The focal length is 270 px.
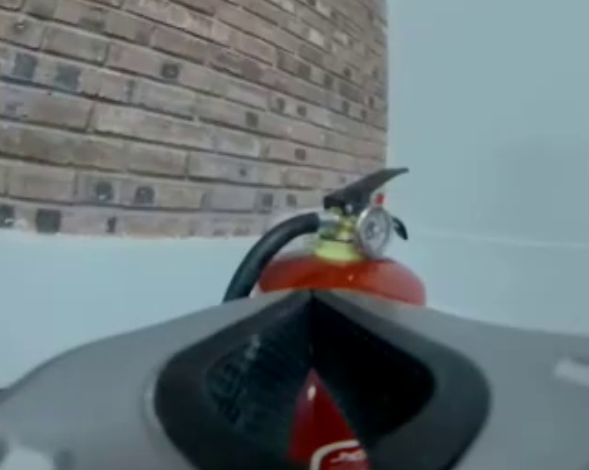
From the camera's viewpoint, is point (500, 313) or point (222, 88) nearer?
point (222, 88)

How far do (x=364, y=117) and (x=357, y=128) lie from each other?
5.6cm

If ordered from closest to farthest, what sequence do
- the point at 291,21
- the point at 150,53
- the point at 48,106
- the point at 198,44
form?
the point at 48,106 < the point at 150,53 < the point at 198,44 < the point at 291,21

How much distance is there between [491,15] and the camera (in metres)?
0.586

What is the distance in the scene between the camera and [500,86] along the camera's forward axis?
0.630 meters

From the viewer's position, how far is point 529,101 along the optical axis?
0.583 m

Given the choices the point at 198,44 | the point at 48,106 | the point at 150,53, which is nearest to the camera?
the point at 48,106

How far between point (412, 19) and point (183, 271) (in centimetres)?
110.1

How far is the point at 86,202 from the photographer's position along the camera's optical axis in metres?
0.391

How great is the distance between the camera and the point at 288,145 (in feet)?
2.086

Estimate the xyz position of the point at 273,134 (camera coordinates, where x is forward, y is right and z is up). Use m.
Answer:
(0.601, -0.049, 0.228)

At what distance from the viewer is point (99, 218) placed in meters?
0.410

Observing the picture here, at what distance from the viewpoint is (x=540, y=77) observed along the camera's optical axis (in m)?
0.544

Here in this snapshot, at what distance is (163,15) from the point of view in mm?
378

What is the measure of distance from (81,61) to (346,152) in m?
0.687

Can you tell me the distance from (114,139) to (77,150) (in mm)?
63

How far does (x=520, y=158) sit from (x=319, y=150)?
0.583 meters

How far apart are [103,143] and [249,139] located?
29.2 centimetres

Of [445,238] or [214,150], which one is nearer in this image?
[214,150]

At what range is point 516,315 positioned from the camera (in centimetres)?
68.5

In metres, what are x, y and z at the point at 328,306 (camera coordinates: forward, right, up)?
(0.104, 0.012, -0.026)

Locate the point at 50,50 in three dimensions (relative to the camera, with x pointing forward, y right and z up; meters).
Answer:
(0.284, -0.396, 0.261)

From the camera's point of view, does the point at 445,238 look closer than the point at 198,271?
No
